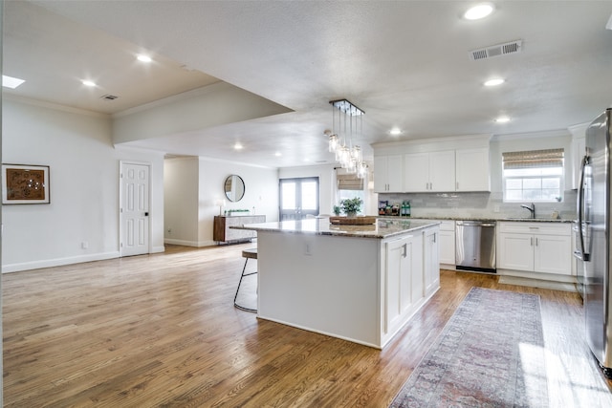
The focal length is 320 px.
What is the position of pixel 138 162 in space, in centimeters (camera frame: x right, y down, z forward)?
(-367, -90, 708)

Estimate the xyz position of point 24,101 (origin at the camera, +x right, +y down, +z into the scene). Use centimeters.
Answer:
(-471, -171, 541)

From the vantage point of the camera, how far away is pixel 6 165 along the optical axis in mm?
5164

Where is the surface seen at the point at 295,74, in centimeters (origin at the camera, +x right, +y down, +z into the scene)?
(-10, -119, 296)

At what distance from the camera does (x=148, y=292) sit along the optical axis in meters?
4.25

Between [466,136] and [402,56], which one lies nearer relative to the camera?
[402,56]

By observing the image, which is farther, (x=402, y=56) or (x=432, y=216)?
(x=432, y=216)

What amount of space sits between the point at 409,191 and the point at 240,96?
3589 mm

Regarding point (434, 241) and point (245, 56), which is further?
point (434, 241)

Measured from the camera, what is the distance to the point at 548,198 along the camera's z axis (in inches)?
215

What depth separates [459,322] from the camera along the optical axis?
3.27 meters

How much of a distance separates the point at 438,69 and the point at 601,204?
1.64 metres

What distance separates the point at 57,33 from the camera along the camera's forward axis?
3.34 m

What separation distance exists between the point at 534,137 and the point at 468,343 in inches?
171

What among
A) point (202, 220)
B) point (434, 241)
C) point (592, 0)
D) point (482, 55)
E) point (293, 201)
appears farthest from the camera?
point (293, 201)

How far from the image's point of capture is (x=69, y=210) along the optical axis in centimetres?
597

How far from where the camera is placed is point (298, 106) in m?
3.87

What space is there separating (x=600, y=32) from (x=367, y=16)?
1.67m

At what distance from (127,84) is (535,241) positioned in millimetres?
6607

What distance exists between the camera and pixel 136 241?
711cm

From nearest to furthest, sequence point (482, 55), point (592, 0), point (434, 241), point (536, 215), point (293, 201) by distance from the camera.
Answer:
point (592, 0) → point (482, 55) → point (434, 241) → point (536, 215) → point (293, 201)

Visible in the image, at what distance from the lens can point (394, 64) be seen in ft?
9.12

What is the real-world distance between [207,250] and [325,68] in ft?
19.7
